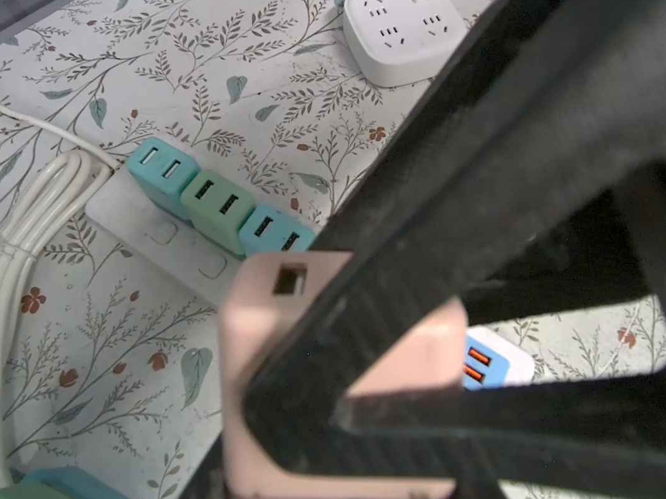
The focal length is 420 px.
sideways + vertical offset from gripper axis to the pink plug @ (257, 346)
Report lengths in inches. Positive means right and up.
=> (-0.5, 1.6)
How far should you strafe to line up with the power strip @ (128, 217)? Report lengths in inches. Use signs: + is right.
=> -5.5
I'm aiming for the white square socket @ (404, 34): left or right from here?
=> right
How far must I push the gripper forward so the fingertips line up with the power strip @ (128, 217)? Report lengths in inches.
=> 7.6
tcp to the white square socket @ (404, 34) along the approach axis, how far
Report lengths in inches.
=> 13.0
